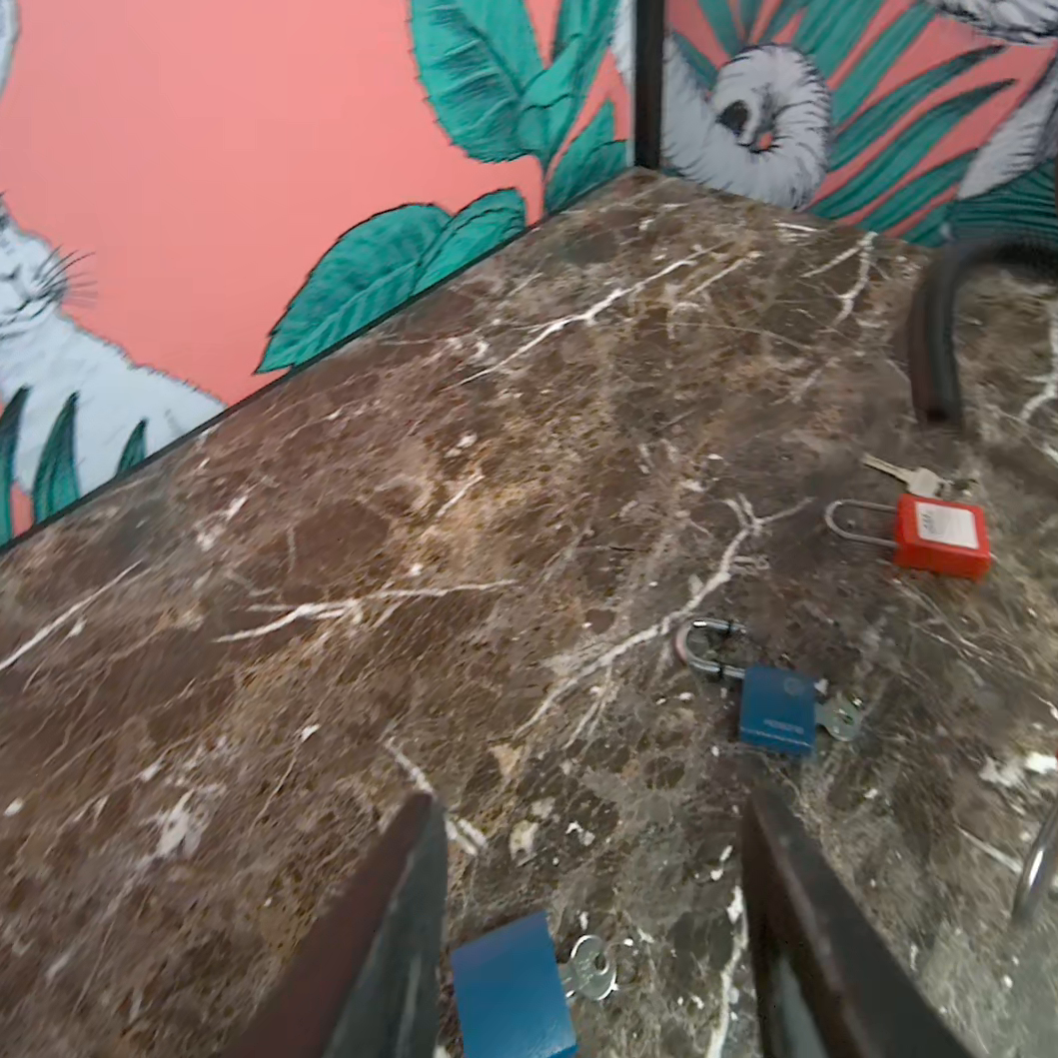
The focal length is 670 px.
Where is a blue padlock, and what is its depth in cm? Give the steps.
Location: (511, 989)
Endpoints: (456, 1002), (562, 985)
Apparent size = √((562 - 456)² + (1002 - 985)²) = 107 px
Actual size ≈ 4.0 cm
Distance from the camera = focal length × actual size / apparent size = 670 × 4.0 / 107 = 25.0 cm
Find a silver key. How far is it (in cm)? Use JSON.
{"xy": [593, 967], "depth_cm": 26.1}
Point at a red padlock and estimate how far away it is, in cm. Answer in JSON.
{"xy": [940, 534], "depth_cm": 38.4}
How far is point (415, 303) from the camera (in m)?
0.624
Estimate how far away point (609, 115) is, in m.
0.815
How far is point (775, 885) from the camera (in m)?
0.078
